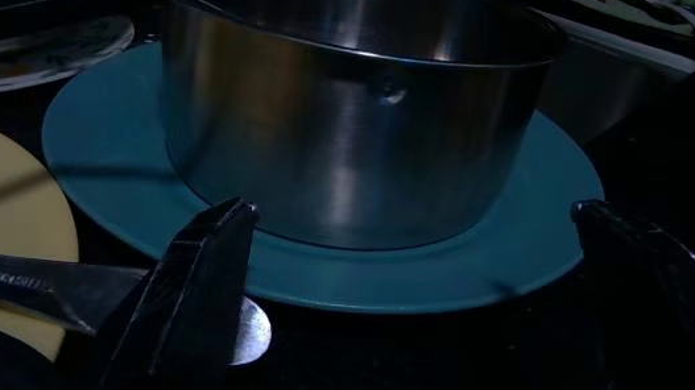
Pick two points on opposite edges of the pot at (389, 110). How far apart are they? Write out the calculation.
Actual size ~ 12.4 cm
Opposite edges: (165, 73), (521, 132)
Apparent size = sqrt((521 - 165)**2 + (132 - 73)**2) = 361 px
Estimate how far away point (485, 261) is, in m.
0.175
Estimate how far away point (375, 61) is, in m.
0.146
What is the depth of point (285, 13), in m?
0.255
